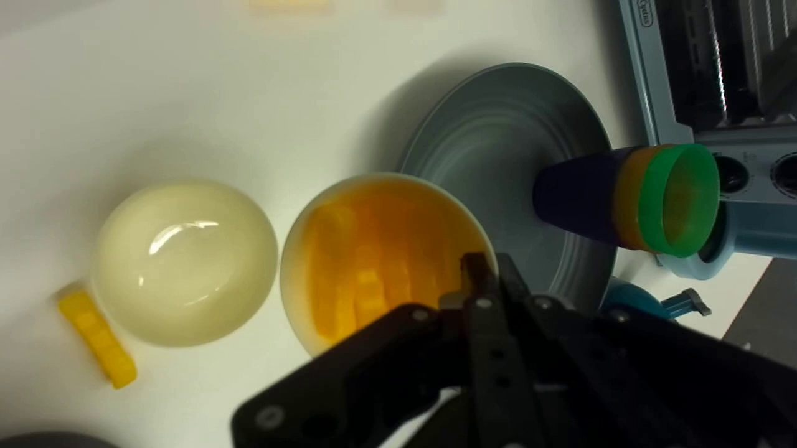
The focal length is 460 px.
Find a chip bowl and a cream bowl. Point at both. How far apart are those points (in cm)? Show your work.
Chip bowl: pixel (298, 274), depth ≈ 17.4 cm
Cream bowl: pixel (187, 265), depth ≈ 23.7 cm
Gap across the image ≈ 7.2 cm
Depth gap = 23.7 - 17.4 = 6.3 cm
Total distance = √(gap across the image² + depth gap²) = √(7.2² + 6.3²) = 9.6 cm
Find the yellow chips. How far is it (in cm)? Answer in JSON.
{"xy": [371, 279], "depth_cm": 17.4}
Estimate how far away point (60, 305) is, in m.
0.216
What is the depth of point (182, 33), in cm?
23.7
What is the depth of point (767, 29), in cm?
36.8
